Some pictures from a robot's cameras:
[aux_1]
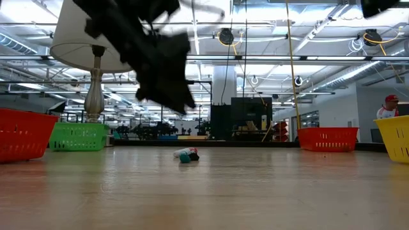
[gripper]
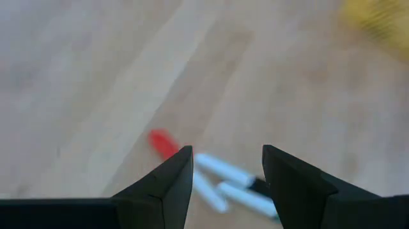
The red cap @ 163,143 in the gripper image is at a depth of 185 mm.
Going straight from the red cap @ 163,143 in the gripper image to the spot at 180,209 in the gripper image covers 112 mm.
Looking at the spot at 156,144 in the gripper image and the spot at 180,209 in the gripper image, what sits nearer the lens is the spot at 180,209 in the gripper image.
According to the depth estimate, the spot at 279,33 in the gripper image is 262 mm from the camera.
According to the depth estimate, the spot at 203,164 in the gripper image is 184 mm from the camera.
